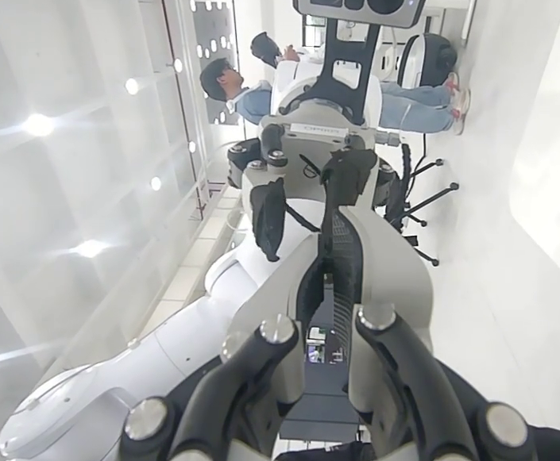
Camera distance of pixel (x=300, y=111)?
23.2 cm.

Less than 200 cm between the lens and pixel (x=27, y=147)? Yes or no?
no

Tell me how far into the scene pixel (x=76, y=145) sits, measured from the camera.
The camera is 477.8 cm from pixel (x=76, y=145).

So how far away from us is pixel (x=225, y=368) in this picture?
About 7.9 cm.

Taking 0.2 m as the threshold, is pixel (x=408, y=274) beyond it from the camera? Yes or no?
no

